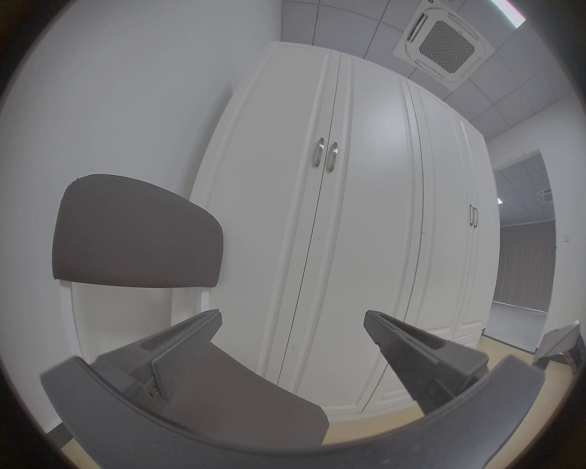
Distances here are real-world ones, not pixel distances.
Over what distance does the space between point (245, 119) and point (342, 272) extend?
605mm

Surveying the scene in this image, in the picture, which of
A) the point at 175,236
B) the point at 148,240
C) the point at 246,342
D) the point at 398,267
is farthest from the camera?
the point at 398,267

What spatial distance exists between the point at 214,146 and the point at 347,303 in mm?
668

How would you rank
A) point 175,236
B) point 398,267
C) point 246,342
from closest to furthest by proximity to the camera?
point 175,236 → point 246,342 → point 398,267

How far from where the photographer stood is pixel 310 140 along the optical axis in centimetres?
47.0

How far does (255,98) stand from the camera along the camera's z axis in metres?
0.474

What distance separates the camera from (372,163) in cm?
47.6

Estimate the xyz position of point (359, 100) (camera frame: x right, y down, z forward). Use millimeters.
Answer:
(271, -549, 494)

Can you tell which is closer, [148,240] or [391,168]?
[148,240]

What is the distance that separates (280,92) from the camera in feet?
1.574

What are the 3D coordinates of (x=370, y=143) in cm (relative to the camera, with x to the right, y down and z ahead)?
(27.9, -32.7, 48.1)

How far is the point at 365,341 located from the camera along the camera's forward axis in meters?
0.440

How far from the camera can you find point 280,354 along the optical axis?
426mm

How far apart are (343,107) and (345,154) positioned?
0.222 meters

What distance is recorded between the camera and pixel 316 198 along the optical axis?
46.0cm

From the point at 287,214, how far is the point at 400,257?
399mm

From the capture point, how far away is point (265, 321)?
431 millimetres

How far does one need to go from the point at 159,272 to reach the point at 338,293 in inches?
18.03

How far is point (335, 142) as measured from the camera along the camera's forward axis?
46.4cm

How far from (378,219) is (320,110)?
43.6 centimetres

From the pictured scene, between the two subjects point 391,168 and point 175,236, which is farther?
point 391,168

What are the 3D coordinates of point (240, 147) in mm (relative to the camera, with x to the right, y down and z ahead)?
(-167, -282, 459)
